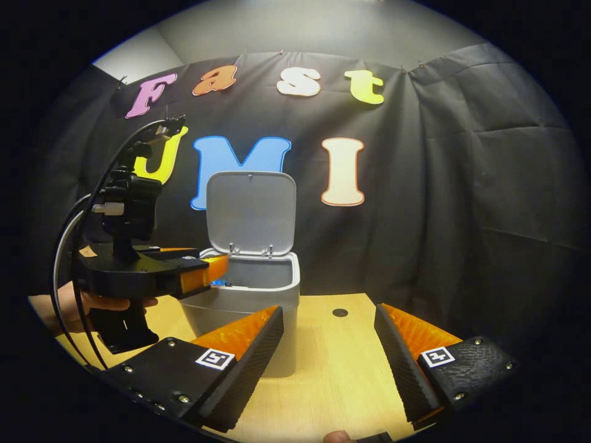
What's farther from the viewpoint: the wooden table at <335, 369> or the spot at <444, 157>?
Answer:
The spot at <444, 157>
I need to know: is the spot at <356, 152> nearer the camera than the spot at <482, 175> is?
Answer:
No
Tell me the distance between the camera and the spot at <269, 104>.
Answer:
63.5 centimeters
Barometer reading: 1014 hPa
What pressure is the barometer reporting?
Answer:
The barometer reports 1014 hPa.
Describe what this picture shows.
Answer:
A fisheye view shows two black and orange gripper jaws facing an open grey bin on a light wooden table, with another hand-held gripper on the left and colourful letters on a black curtain behind.
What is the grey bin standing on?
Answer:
A light wooden table
Estimate the camera's range to the grey bin at <261, 298>.
Answer:
24.7 centimeters
